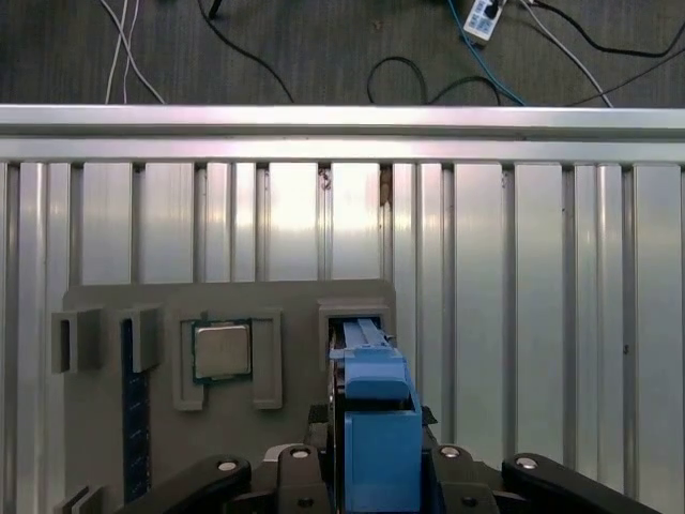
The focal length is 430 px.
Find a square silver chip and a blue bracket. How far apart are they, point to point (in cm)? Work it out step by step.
Square silver chip: pixel (222, 343), depth ≈ 25.4 cm
Blue bracket: pixel (383, 436), depth ≈ 11.7 cm
Offset in the image plane ≈ 8.3 cm
Depth offset = 25.4 − 11.7 = 13.7 cm
Distance = √(offset in the image plane² + depth offset²) = √(8.3² + 13.7²) = 16.0 cm
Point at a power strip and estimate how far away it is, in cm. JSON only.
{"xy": [478, 26], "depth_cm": 111.8}
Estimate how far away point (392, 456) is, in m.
0.116
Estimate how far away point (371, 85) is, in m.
1.131
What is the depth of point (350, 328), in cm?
20.7
